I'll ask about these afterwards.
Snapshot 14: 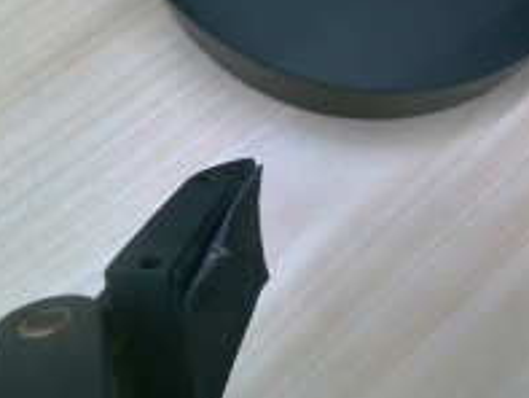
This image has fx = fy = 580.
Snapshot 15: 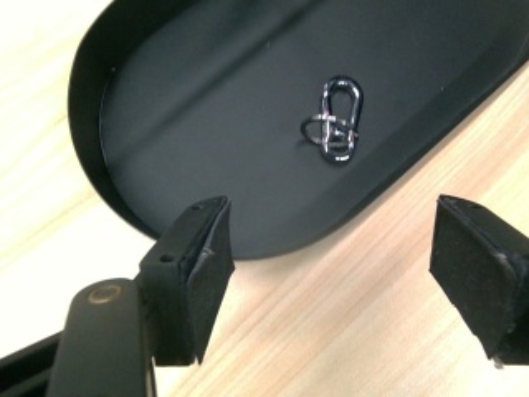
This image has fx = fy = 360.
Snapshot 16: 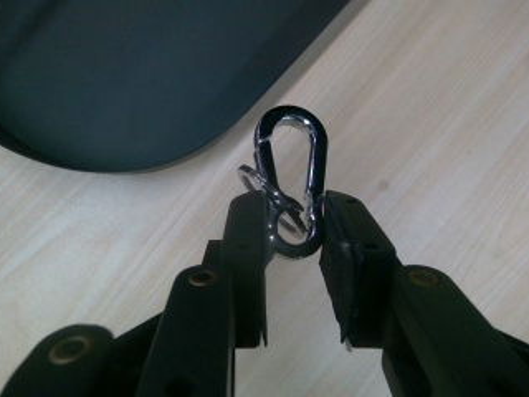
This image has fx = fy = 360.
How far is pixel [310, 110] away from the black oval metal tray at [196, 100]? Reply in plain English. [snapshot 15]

~2.4 in

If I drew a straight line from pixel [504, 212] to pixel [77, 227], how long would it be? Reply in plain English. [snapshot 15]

Somewhere around 9.0 in.

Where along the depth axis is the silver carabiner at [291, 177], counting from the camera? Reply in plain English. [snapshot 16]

I'd say 7.5 in.

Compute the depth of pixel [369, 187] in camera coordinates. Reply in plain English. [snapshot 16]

It's roughly 7.8 in from the lens.

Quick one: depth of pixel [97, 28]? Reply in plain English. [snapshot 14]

Maybe 7.5 in.

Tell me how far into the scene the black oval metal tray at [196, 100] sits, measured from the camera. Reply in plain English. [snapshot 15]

It's 7.8 in away.

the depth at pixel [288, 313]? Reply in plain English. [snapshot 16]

Looks like 7.6 in.

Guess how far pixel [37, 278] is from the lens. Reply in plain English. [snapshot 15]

I'd say 7.2 in.

